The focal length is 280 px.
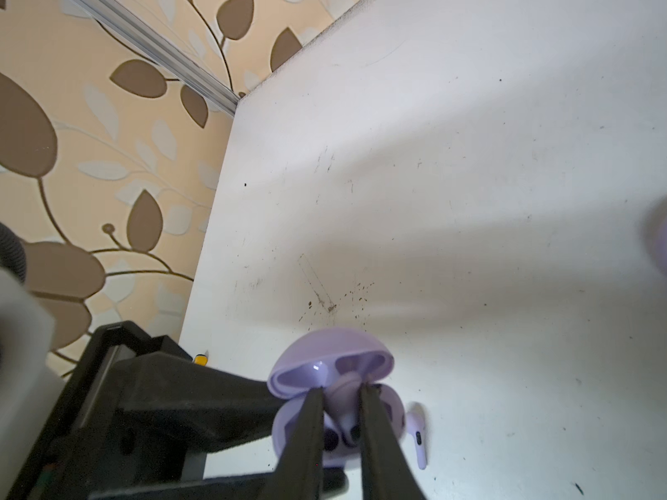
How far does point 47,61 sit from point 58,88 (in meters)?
0.04

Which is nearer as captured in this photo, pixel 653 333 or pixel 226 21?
pixel 653 333

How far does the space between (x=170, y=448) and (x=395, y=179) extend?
10.00 inches

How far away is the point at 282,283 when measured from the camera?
35.6cm

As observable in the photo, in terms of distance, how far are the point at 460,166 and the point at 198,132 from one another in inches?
23.65

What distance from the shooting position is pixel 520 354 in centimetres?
17.8

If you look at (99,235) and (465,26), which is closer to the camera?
(465,26)

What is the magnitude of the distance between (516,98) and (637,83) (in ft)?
0.23

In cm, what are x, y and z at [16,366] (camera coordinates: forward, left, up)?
(6.6, 7.1, -2.4)

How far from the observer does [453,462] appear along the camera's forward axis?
7.36 inches

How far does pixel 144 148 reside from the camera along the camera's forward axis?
1.822 ft

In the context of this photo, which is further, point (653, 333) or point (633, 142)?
point (633, 142)

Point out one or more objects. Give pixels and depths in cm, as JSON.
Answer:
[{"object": "open charging case", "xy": [330, 355], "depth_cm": 10.3}]

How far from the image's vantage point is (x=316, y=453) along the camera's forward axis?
69 mm

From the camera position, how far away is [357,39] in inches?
15.75

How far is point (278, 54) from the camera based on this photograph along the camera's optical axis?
0.56 metres

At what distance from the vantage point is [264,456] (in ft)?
0.97

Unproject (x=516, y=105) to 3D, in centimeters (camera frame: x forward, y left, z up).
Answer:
(22.2, -15.0, 11.1)
